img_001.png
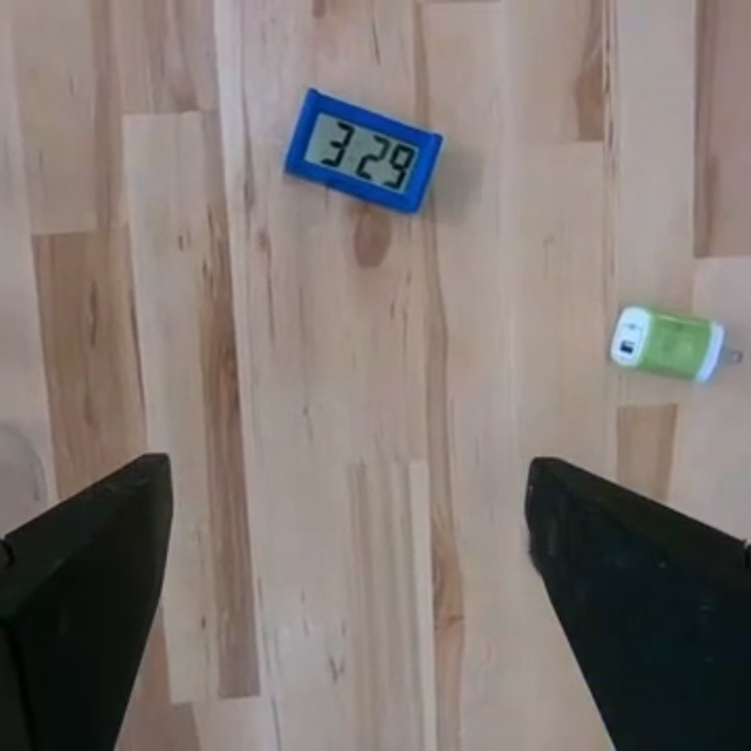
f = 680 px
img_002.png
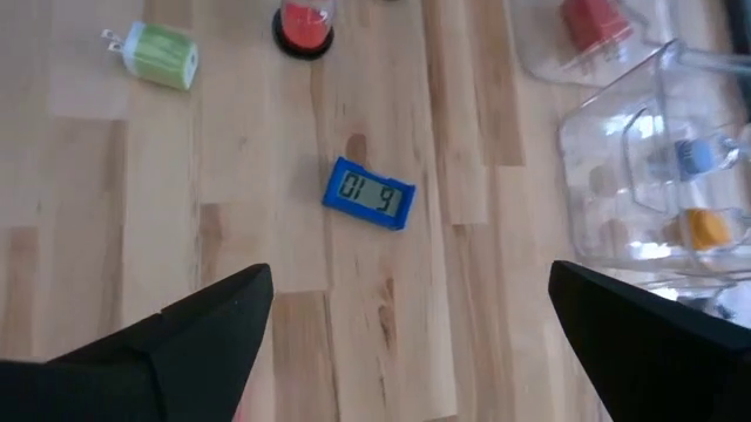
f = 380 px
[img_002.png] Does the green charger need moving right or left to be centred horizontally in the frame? right
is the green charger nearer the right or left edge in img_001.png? right
